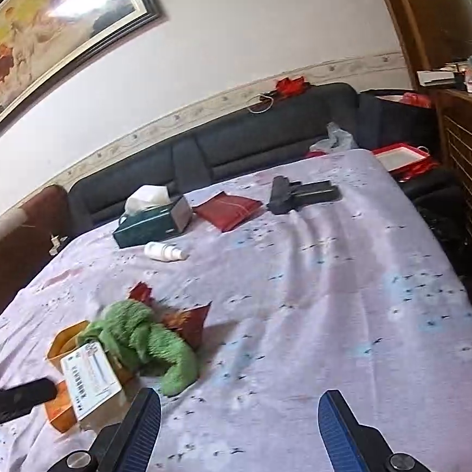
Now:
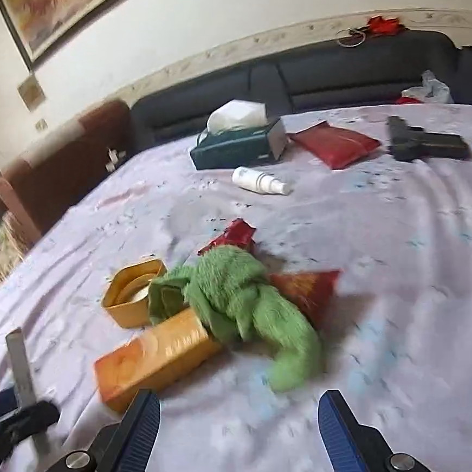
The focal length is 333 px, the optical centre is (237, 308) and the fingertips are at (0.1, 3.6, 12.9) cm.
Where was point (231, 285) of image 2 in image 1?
[130, 326]
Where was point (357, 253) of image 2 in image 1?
[230, 293]
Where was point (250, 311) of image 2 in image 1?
[145, 342]
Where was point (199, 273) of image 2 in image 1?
[107, 321]
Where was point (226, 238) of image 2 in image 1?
[129, 297]
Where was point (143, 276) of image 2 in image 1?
[77, 335]
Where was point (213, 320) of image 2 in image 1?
[121, 353]
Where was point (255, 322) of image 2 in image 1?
[149, 349]
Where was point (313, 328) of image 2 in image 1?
[190, 348]
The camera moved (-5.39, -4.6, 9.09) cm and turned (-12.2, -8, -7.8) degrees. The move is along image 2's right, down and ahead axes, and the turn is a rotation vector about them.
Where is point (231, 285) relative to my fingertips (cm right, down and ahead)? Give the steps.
Same point in image 1: (130, 326)
Lens distortion: too large to triangulate
Depth by eye ≈ 22.0 cm
Right of the camera = (x − centre x) × depth / focal length = (231 − 237) × 22.0 / 333 = -0.4 cm
Down from the camera = (y − centre y) × depth / focal length = (285 − 308) × 22.0 / 333 = -1.5 cm
From the fingertips = (right, down, depth) − fingertips = (-0.4, -1.5, 22.0) − (0.1, 3.6, 12.9) = (-0.5, -5.1, 9.1) cm
If I closed now, would that point be between the fingertips? no
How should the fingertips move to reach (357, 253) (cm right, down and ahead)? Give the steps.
Same point in image 1: (230, 293)
Lens distortion: too large to triangulate
Depth by eye ≈ 28.1 cm
Right of the camera ≈ 10.8 cm
Down from the camera ≈ -4.9 cm
From the fingertips = (right, down, depth) − fingertips = (10.8, -4.9, 28.1) − (0.1, 3.6, 12.9) = (10.7, -8.5, 15.2) cm
If I closed now, would that point be between the fingertips? no
